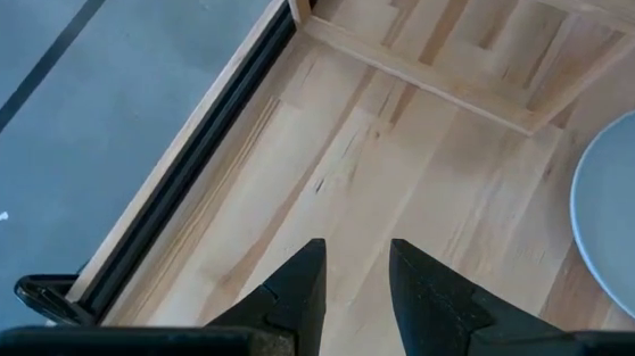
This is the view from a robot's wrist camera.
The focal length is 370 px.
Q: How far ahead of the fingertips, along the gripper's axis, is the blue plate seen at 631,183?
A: 19.8 centimeters
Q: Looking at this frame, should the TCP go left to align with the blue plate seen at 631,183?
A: No
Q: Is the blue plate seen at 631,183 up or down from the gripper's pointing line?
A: Down
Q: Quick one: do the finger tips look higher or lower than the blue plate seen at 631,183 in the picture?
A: Lower
